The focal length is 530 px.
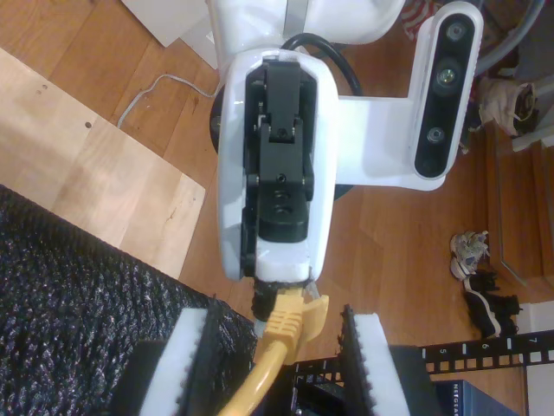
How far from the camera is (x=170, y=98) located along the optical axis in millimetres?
1828

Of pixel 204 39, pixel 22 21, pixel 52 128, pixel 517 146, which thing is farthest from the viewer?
pixel 517 146

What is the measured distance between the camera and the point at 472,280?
9.358ft

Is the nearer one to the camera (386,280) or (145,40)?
(145,40)

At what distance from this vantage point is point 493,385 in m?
2.70

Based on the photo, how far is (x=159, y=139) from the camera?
5.724ft

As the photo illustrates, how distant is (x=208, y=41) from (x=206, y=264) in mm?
838

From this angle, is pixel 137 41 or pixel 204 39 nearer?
pixel 137 41

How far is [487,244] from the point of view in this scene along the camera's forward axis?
2.96 m

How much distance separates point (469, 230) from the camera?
3.09 meters

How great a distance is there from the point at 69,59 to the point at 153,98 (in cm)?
28.8

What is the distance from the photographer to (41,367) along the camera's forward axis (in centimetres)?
43.9

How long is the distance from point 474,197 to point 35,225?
3122 millimetres

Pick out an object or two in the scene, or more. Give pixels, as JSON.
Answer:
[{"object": "yellow boot", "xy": [291, 321]}]

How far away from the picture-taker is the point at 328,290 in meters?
2.07

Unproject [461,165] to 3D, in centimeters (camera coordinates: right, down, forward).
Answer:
(109.9, -24.6, 326.2)

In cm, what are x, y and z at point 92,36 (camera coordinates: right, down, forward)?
(-59.6, -52.8, 165.8)

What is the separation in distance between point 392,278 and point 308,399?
1.78m
